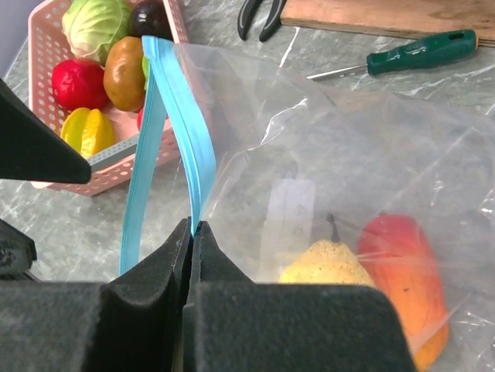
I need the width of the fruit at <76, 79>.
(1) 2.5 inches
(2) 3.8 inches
(1) 2.5 inches
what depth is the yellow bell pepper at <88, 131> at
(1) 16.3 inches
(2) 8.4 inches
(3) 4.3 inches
(1) 16.3 inches
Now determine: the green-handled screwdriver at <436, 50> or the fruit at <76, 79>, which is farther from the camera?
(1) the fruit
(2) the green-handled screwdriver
(1) the fruit
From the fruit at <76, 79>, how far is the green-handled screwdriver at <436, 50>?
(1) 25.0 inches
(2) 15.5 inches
(2) 15.5 inches
